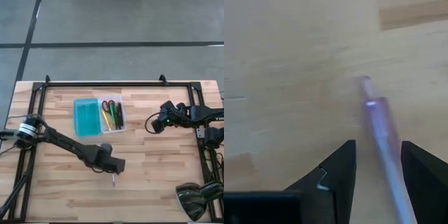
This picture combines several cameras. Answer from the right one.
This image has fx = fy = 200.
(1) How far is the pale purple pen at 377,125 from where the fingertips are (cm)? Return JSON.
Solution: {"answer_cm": 2.5}
